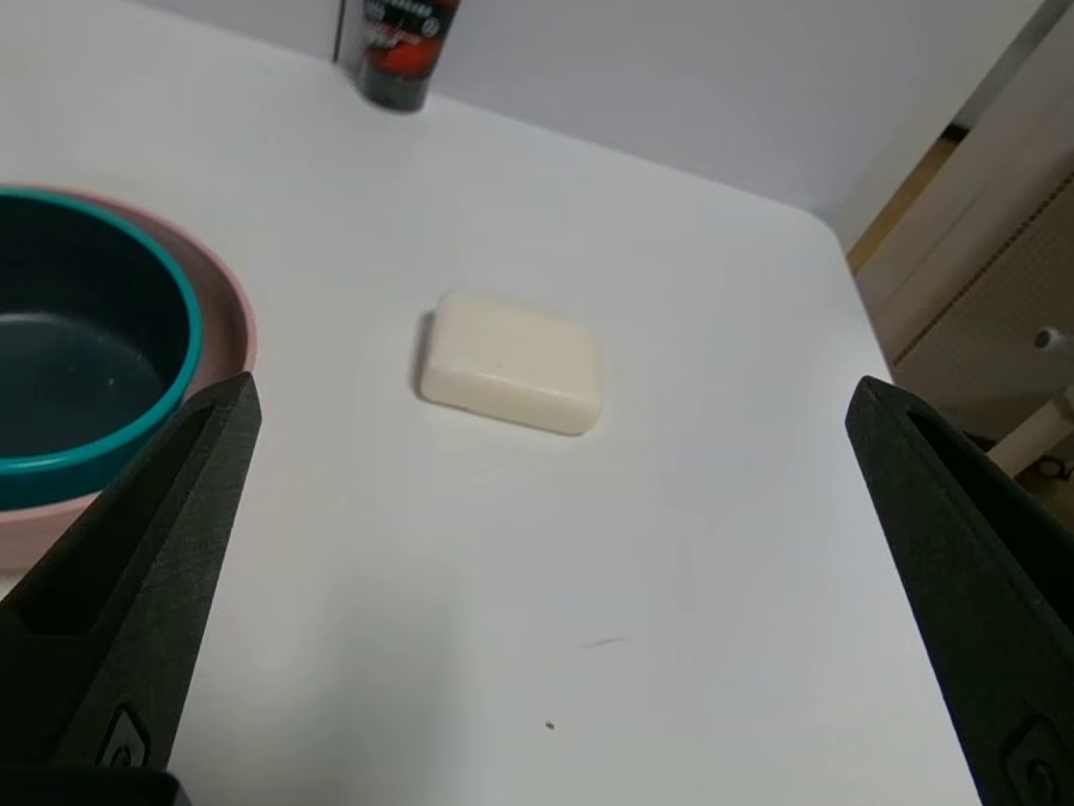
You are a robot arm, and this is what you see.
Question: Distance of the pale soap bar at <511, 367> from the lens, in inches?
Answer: 14.2 inches

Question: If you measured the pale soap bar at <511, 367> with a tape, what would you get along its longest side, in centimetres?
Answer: 8.3 centimetres

